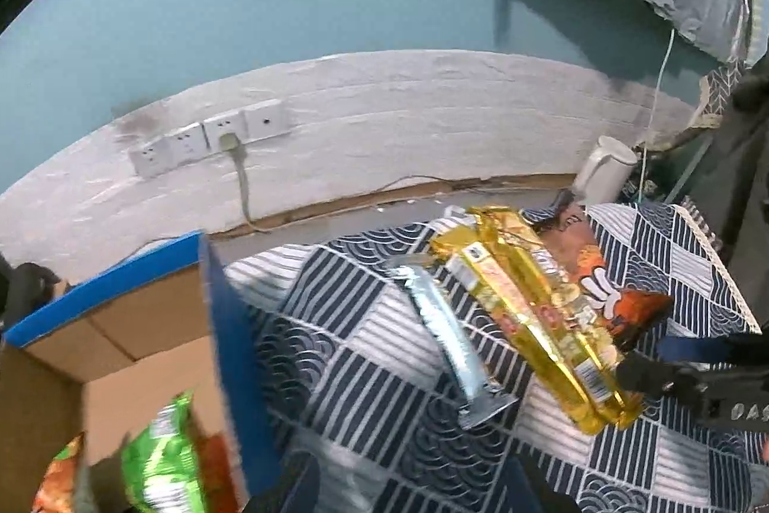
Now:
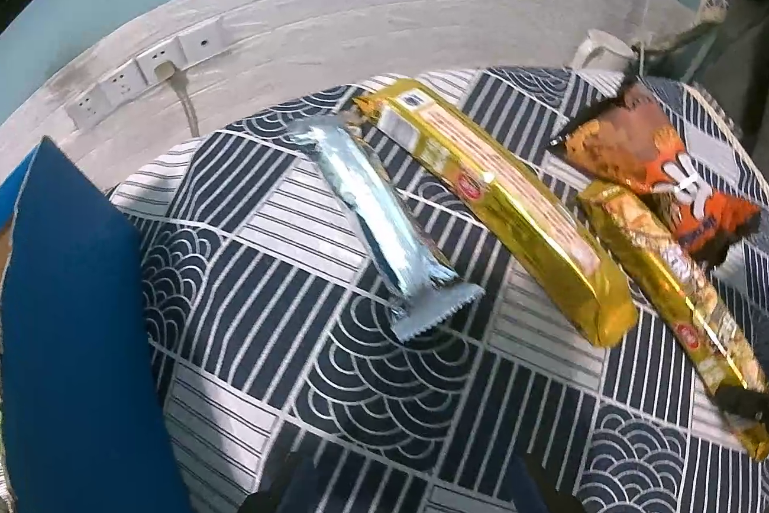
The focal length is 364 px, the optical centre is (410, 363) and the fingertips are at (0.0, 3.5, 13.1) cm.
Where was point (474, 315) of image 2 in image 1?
[507, 413]
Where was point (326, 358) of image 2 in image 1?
[415, 438]
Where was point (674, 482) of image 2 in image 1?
out of view
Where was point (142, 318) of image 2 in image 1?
[261, 391]
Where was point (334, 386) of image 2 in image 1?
[421, 456]
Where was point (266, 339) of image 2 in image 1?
[376, 422]
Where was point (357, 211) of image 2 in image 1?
[438, 339]
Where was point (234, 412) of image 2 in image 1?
[353, 469]
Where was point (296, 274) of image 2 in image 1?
[393, 379]
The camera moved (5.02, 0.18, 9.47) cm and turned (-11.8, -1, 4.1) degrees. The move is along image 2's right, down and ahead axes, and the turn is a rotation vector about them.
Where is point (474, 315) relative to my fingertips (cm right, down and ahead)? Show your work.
Match in image 1: (507, 413)
Lens distortion: too large to triangulate
Depth by eye ≈ 19.2 cm
Right of the camera = (x - centre x) * depth / focal length = (474 - 410) * 19.2 / 364 = 3.4 cm
Down from the camera = (y - centre y) * depth / focal length = (315 - 363) * 19.2 / 364 = -2.5 cm
Offset = (right, down, depth) - fingertips = (3.4, -2.5, 19.2) - (0.0, 3.5, 13.1) = (3.4, -6.0, 6.1) cm
Between the fingers? no
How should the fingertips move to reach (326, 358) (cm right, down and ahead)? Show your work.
Match in image 1: (415, 438)
Lens distortion: small
Without the rotation = (415, 438) rotated by (11.8, 1, -4.1) degrees = (424, 361)
Parallax in x = 424 - 326 = 98 px
Pixels from centre = 424 - 410 = 14 px
Depth = (focal length * move right - pixels from centre * move ahead) / parallax = (364 * 5.02 - 14 * 9.47) / 98 = (1827.28 - 132.58) / 98 = 1694.7 / 98 = 17.3 cm
Right of the camera = (x - centre x) * depth / focal length = (326 - 410) * 17.3 / 364 = -4.0 cm
Down from the camera = (y - centre y) * depth / focal length = (358 - 363) * 17.3 / 364 = -0.2 cm
Offset = (right, down, depth) - fingertips = (-4.0, -0.2, 17.3) - (0.0, 3.5, 13.1) = (-4.0, -3.7, 4.2) cm
Between the fingers? no
